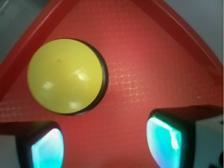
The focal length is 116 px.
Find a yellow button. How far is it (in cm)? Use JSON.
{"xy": [65, 75], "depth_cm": 10.3}
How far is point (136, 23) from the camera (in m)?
0.148
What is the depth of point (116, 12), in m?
0.145
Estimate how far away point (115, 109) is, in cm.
14.5
